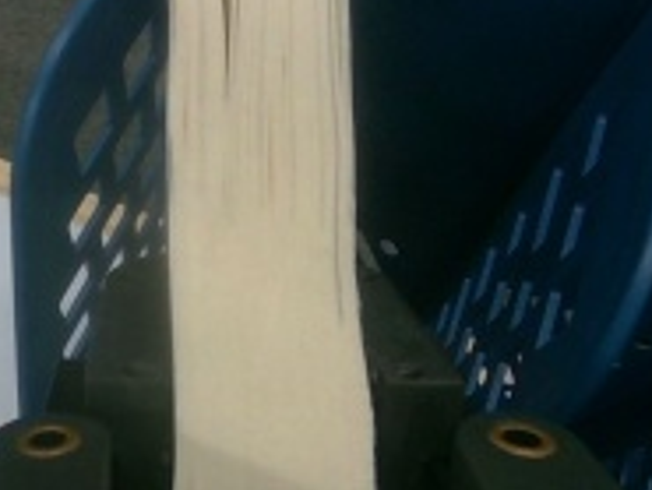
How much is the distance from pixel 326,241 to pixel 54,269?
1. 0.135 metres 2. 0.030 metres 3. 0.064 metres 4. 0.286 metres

3

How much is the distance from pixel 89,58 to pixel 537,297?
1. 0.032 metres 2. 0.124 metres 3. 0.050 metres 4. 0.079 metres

4

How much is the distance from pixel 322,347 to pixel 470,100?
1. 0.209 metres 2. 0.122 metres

2

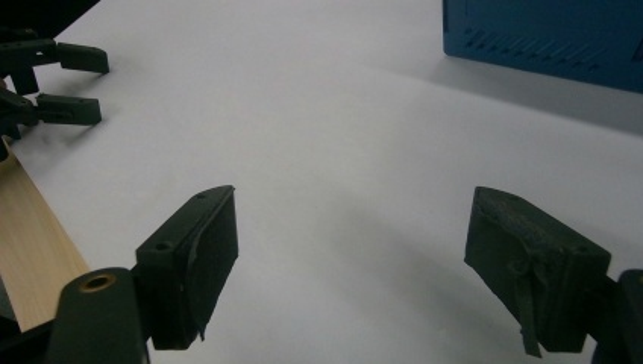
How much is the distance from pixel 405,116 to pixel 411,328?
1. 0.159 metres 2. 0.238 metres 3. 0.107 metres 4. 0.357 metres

3

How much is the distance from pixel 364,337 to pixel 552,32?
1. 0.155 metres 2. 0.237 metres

1

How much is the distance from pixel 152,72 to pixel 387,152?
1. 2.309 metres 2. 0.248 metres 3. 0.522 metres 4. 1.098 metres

2

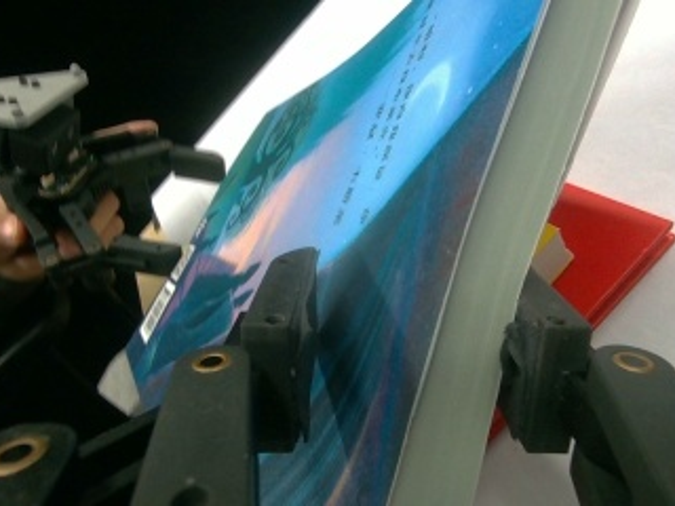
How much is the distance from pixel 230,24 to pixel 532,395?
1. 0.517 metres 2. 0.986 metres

2

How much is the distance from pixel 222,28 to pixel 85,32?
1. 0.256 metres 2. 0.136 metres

1

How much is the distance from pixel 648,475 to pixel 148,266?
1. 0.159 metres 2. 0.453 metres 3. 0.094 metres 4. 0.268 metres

4

